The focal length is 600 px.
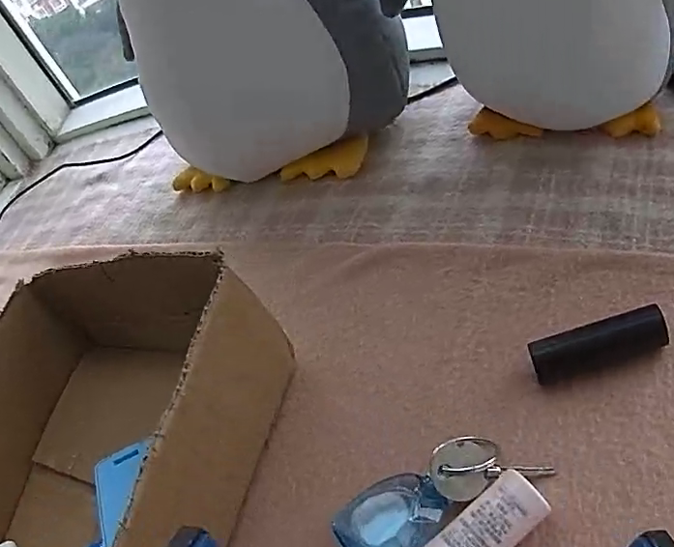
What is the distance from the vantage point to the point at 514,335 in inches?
9.01

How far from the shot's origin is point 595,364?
19.9 cm

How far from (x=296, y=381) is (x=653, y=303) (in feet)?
0.508

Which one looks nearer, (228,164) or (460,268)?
(460,268)

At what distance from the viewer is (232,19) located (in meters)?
0.304

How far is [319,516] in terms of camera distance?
0.212 meters

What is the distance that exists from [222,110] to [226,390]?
191 millimetres

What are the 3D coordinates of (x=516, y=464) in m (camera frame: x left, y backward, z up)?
(-0.062, -0.193, -0.066)

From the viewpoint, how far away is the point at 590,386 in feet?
0.659

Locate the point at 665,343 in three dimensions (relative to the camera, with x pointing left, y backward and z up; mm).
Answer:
(-118, -191, -22)

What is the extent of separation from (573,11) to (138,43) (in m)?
0.250

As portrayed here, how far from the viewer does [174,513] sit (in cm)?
18.5

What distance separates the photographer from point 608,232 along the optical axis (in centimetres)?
24.6

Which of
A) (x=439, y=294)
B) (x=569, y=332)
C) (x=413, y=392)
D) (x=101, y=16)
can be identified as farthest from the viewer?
(x=101, y=16)

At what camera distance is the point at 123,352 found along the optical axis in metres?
0.320

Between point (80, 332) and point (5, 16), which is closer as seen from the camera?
point (80, 332)

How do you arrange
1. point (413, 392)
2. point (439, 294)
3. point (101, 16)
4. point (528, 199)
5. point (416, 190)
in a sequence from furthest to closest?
point (101, 16)
point (416, 190)
point (528, 199)
point (439, 294)
point (413, 392)

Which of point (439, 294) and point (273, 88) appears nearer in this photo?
point (439, 294)

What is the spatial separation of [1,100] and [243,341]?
555 millimetres

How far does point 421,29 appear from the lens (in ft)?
1.337

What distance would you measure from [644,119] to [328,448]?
0.745 feet

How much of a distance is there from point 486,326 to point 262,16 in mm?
202

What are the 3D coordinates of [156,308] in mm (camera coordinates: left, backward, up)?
(88, -280, -15)
